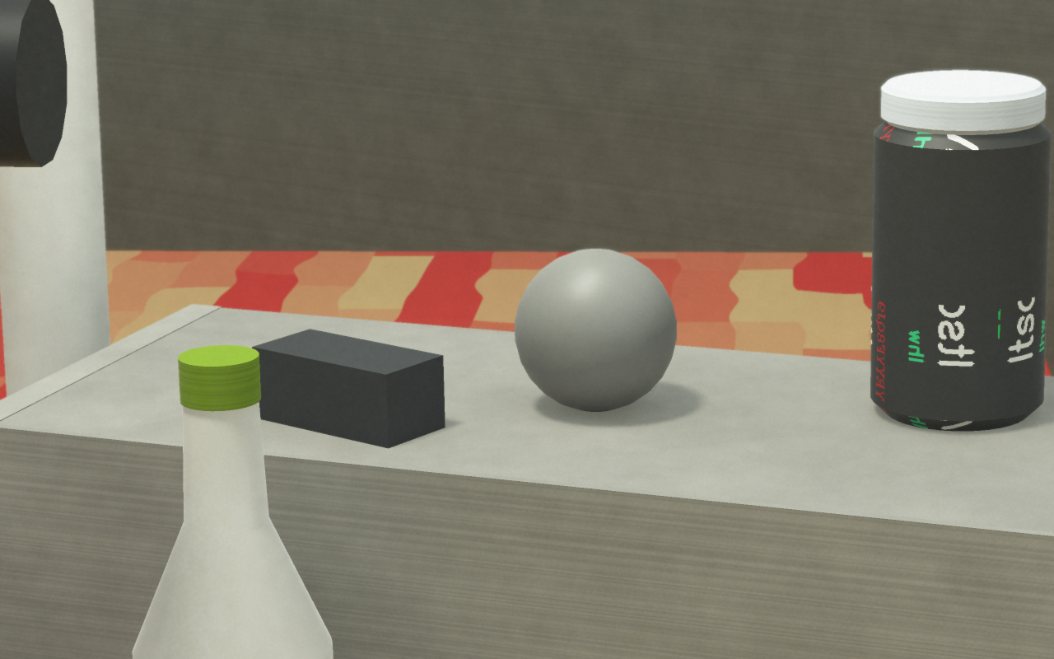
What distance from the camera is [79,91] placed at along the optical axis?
4.298ft

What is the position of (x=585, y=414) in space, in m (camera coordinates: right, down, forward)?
(0.024, 0.035, 1.155)

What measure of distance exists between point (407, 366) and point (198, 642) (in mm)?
148

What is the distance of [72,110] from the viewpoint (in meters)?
1.309

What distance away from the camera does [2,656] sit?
1181 millimetres

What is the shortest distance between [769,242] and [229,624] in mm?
3566

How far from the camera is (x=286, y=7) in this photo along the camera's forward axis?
5.041m

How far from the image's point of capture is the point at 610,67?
466.3cm

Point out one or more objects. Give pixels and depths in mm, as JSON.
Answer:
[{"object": "ball", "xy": [595, 329], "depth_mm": 1121}, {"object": "block", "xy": [352, 387], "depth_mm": 1120}]

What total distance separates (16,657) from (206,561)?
0.573ft

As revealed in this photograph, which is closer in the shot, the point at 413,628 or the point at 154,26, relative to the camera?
the point at 413,628

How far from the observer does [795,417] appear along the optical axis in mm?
1146

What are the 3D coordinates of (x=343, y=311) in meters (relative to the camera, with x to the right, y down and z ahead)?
(-0.151, -0.015, 2.320)

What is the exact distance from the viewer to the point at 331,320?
4.305 ft

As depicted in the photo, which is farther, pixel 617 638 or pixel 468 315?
pixel 468 315

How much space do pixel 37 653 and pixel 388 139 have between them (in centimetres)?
382.7

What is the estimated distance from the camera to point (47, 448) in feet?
3.761

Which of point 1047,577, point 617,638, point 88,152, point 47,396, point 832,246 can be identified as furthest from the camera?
point 832,246
